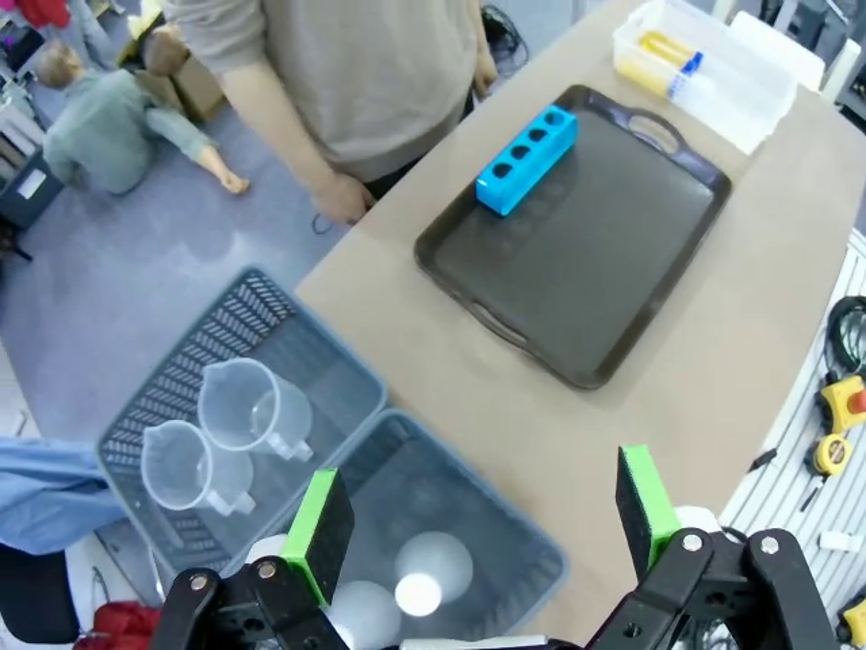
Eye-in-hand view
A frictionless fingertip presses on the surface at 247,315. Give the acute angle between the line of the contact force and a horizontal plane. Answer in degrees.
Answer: 3 degrees
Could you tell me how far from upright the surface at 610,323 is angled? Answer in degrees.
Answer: 90 degrees
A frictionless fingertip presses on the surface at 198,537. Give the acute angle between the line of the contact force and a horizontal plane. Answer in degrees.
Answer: 2 degrees
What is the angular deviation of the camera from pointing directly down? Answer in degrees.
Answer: 19 degrees
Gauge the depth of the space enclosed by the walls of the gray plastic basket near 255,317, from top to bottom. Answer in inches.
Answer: 4.5 inches
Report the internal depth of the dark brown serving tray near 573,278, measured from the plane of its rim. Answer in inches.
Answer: 0.9 inches
